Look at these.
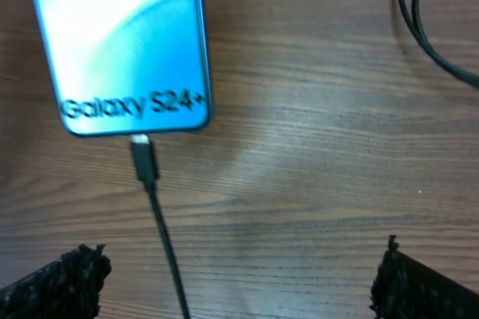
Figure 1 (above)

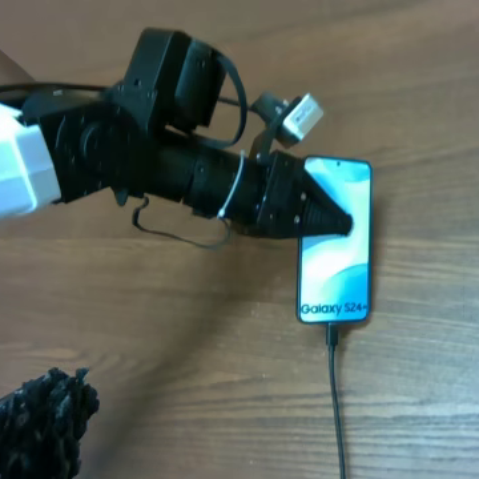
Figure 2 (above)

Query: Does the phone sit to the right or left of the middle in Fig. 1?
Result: Left
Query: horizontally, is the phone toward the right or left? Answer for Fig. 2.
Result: Right
